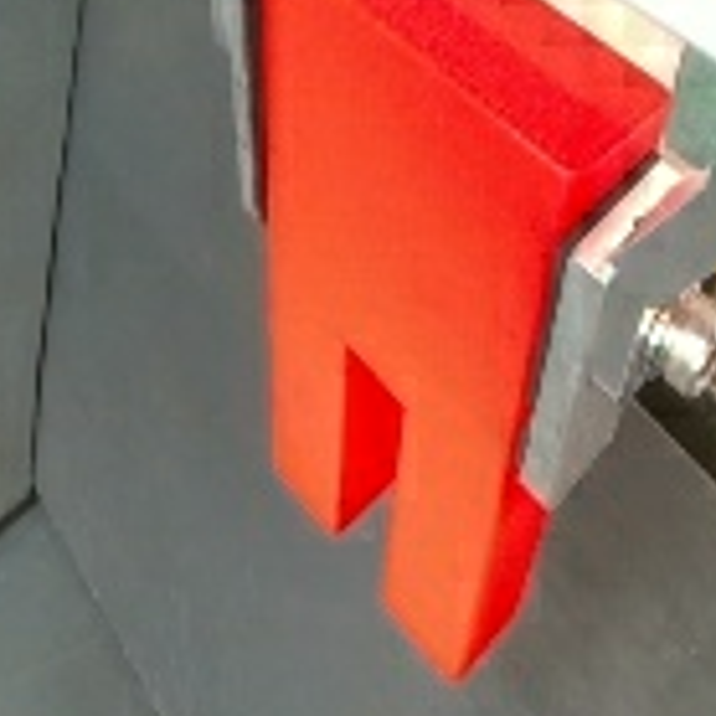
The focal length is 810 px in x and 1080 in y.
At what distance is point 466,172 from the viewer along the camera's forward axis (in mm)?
117

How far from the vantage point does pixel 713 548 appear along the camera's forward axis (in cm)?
23.7

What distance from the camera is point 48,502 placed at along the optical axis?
1.258 ft

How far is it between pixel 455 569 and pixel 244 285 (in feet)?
0.644

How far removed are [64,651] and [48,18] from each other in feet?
0.722

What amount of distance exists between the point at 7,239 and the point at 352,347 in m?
0.280

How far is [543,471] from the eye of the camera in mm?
127

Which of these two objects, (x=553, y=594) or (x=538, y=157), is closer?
(x=538, y=157)

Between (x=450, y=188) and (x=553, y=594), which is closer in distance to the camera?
(x=450, y=188)

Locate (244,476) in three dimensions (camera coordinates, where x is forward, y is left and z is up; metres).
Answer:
(0.324, 0.045, -0.036)

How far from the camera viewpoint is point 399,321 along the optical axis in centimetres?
14.0

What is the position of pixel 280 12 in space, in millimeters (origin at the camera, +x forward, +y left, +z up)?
(136, 13, 42)

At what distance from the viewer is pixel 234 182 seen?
1.108 feet

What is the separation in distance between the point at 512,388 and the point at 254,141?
0.203ft

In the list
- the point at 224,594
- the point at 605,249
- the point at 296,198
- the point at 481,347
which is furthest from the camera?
the point at 224,594

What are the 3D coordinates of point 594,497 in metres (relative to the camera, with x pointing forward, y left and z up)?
(0.255, -0.076, -0.033)

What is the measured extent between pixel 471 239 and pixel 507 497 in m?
0.037

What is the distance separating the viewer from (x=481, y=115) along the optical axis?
0.112 meters

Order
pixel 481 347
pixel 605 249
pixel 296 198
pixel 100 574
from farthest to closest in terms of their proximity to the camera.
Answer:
pixel 100 574 → pixel 296 198 → pixel 481 347 → pixel 605 249

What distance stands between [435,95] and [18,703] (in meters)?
0.316

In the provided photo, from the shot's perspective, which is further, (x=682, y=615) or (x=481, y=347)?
(x=682, y=615)

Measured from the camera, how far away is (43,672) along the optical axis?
0.356 m

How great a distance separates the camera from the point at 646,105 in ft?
0.367
